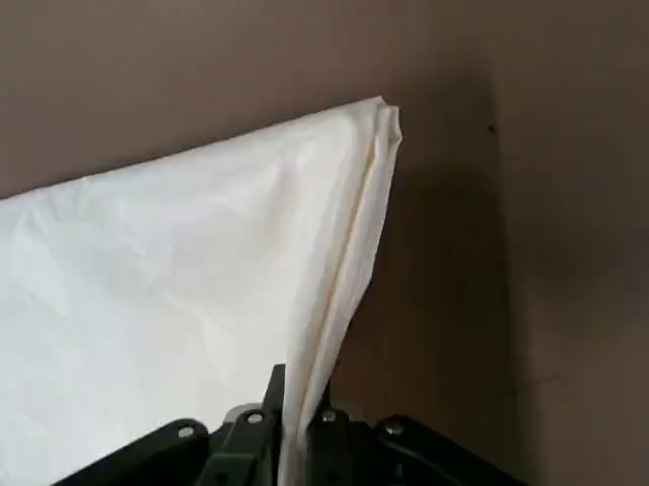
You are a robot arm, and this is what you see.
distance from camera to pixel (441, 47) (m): 0.153
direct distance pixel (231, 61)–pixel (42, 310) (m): 0.193
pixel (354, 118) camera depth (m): 0.157
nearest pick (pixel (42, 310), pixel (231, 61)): pixel (231, 61)
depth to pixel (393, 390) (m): 0.187
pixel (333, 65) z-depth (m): 0.168
